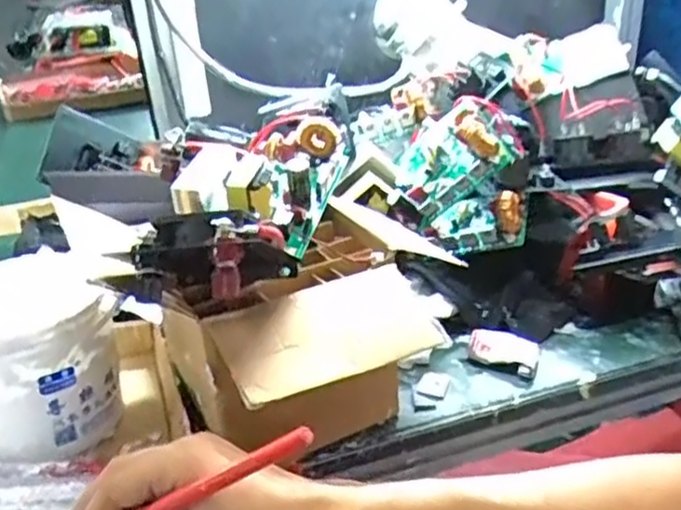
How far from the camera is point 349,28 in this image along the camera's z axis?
108.6 centimetres

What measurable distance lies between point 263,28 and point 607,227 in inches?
24.26

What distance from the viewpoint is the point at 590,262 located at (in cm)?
62.5

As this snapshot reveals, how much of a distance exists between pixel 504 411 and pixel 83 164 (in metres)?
0.538

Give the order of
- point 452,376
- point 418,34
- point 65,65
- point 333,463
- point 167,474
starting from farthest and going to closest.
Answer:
point 65,65
point 418,34
point 452,376
point 333,463
point 167,474

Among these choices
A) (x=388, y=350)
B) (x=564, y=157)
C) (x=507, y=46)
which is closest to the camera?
(x=388, y=350)

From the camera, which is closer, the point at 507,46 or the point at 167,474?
the point at 167,474

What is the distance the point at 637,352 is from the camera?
0.595 metres

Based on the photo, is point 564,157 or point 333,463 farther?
point 564,157

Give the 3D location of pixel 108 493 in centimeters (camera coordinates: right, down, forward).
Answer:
(-12.0, 12.3, 36.9)

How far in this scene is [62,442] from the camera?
0.529 meters

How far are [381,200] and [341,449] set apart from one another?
247mm

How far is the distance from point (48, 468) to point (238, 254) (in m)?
0.230

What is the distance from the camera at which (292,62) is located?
3.502 ft

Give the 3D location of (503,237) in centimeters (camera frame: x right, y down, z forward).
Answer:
(15.4, -1.6, 65.6)

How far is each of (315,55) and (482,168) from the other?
19.79 inches

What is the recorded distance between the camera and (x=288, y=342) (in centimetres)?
42.9

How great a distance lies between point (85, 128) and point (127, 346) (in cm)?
30.0

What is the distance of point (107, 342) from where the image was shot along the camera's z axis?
1.791 feet

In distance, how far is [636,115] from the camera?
2.353ft

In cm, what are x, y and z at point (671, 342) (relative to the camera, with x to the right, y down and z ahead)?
(29.0, 7.7, 60.1)

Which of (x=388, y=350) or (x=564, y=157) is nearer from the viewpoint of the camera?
(x=388, y=350)

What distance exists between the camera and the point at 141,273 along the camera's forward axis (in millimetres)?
409
